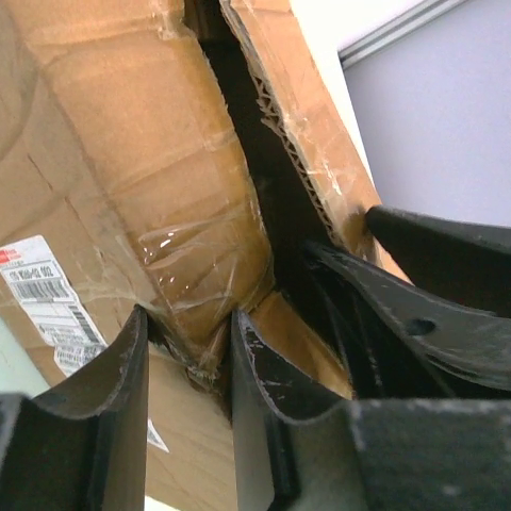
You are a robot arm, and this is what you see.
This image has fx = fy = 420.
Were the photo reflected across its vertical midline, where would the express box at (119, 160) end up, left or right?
right
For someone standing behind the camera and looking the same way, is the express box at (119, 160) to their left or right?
left
